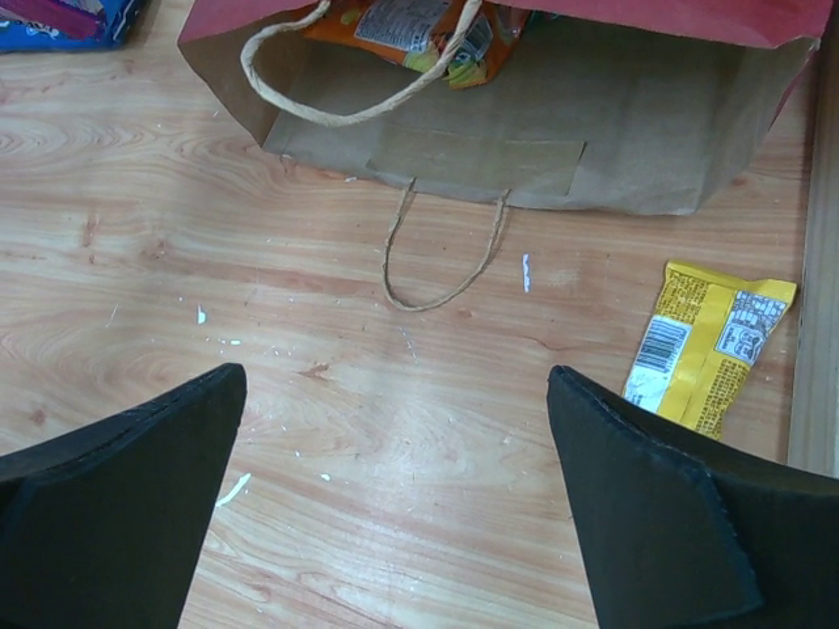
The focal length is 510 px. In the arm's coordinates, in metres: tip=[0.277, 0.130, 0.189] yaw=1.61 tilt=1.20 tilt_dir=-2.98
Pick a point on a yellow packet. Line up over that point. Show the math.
Yellow packet: at (708, 343)
Going straight down, the gripper lands at: (490, 429)
Gap right in the picture ≈ 0.121 m
Gap up in the picture ≈ 0.039 m
Picture right, in the arm's axes = (cos(yaw), sin(yaw)) = (cos(1.61), sin(1.61)) = (-0.039, 0.999)
Picture up, in the arm's axes = (-sin(yaw), cos(yaw)) = (-0.999, -0.039)
Move = gap right × picture right + gap up × picture up = 0.121 × (-0.039, 0.999) + 0.039 × (-0.999, -0.039) = (-0.044, 0.119) m
Target = tip + move = (0.277, 0.130) + (-0.044, 0.119) = (0.233, 0.249) m
Length of the move = √((-0.044)² + 0.119²) = 0.127 m
Lined up before the move (within 0.02 m)? 0.127 ≥ 0.02, so no
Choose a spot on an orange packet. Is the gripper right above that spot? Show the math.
Orange packet: at (407, 26)
Going straight down, the gripper lands at: (490, 429)
Gap right in the picture ≈ -0.041 m
Gap up in the picture ≈ 0.281 m
Picture right, in the arm's axes = (cos(yaw), sin(yaw)) = (cos(1.61), sin(1.61)) = (-0.039, 0.999)
Picture up, in the arm's axes = (-sin(yaw), cos(yaw)) = (-0.999, -0.039)
Move = gap right × picture right + gap up × picture up = -0.041 × (-0.039, 0.999) + 0.281 × (-0.999, -0.039) = (-0.279, -0.052) m
Target = tip + move = (0.277, 0.130) + (-0.279, -0.052) = (-0.002, 0.078) m
Length of the move = √((-0.279)² + (-0.052)²) = 0.284 m
Lined up (within 0.02 m)? 0.284 ≥ 0.02, so no
